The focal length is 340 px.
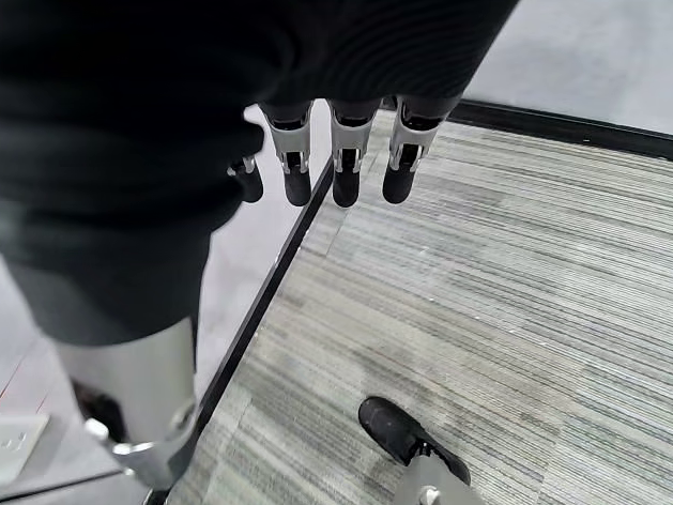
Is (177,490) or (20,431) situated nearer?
(20,431)

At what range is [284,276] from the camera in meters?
0.742

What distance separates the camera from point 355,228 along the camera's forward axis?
754mm

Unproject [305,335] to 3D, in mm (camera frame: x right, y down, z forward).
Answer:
(-65, 172, 684)

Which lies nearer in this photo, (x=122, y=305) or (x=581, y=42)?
(x=122, y=305)

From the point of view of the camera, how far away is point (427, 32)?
72mm

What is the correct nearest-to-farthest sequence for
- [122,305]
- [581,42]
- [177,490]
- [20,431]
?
1. [122,305]
2. [20,431]
3. [581,42]
4. [177,490]

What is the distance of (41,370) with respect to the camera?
14.10 inches

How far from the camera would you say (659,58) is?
0.488 meters

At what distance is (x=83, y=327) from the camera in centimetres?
6.5

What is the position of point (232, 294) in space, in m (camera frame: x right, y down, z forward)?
(-0.193, 0.079, 0.610)

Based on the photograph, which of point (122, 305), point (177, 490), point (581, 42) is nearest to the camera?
point (122, 305)

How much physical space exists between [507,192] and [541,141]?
12.7cm

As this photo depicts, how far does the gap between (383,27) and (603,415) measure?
64.4 cm

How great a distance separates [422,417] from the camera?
1.842 ft

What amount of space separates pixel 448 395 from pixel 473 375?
5.3cm

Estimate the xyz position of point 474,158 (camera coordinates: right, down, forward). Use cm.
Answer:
(28.7, -19.5, 73.4)

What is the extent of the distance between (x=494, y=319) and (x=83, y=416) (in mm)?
614

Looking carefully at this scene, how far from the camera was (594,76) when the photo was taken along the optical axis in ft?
1.829

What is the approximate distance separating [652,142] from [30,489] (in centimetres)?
104.6

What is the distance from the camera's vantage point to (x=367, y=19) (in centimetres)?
6.7

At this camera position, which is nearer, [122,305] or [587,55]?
[122,305]

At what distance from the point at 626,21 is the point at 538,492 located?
0.659 metres
